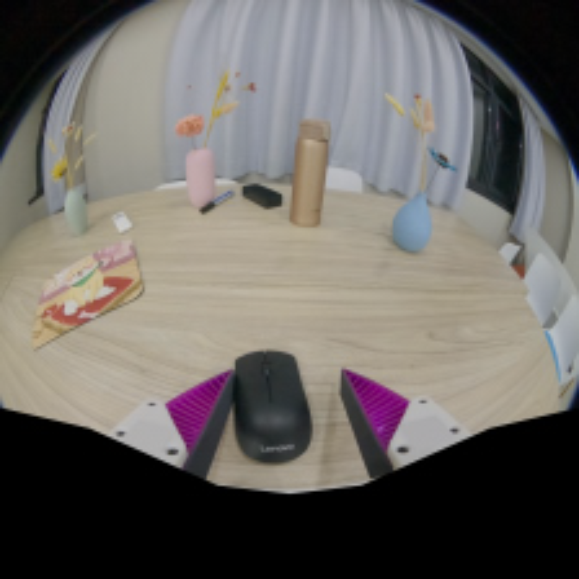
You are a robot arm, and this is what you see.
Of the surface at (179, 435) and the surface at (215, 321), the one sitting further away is the surface at (215, 321).
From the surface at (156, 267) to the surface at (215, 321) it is 15.9cm.
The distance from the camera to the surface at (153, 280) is 28.8cm.
